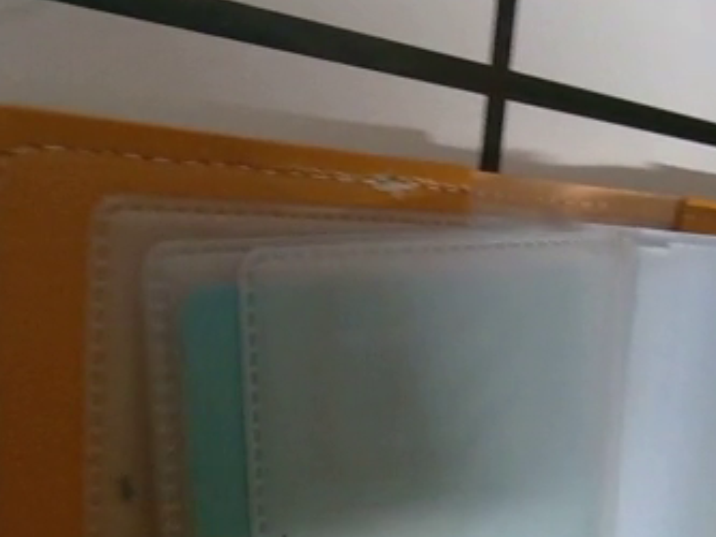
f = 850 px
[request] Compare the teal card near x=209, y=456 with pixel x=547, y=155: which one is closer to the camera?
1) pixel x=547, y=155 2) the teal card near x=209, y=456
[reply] 2
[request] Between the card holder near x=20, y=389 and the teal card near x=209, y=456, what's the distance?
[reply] 1.9 cm.
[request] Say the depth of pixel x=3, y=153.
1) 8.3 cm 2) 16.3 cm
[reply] 1
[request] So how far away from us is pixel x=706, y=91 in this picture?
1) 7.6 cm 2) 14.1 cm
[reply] 2
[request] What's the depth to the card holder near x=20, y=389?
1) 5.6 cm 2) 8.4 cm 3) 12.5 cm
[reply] 2
